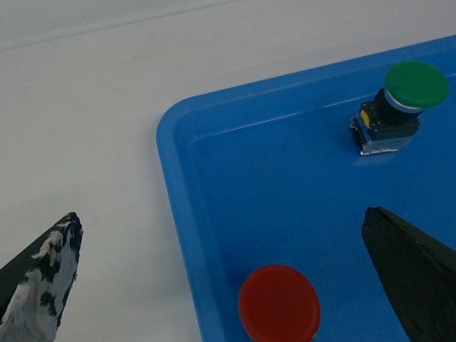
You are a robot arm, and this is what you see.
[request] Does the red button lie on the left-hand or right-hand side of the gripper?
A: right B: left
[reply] A
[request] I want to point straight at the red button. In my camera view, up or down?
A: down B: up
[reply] A
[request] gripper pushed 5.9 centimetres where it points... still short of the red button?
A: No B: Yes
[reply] A
